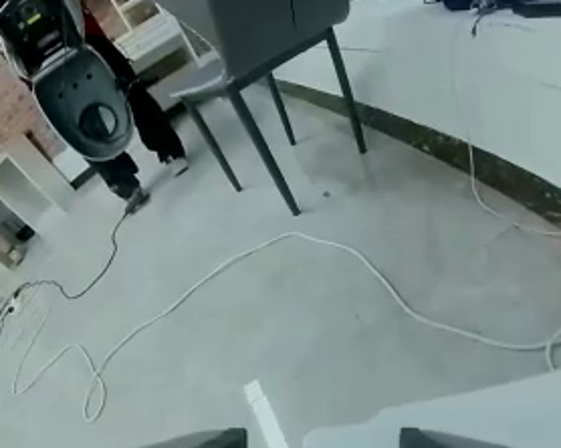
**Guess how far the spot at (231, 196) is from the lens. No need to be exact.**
around 118 centimeters

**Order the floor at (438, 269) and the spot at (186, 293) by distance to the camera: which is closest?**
the floor at (438, 269)

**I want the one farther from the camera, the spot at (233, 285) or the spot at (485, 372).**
the spot at (233, 285)

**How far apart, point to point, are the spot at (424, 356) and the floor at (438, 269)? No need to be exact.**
around 20 centimeters

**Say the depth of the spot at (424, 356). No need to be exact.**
around 46 centimeters

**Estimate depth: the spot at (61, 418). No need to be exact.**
around 71 centimeters

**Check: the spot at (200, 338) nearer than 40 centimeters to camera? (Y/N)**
N

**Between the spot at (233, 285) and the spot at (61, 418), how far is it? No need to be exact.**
around 69 centimeters

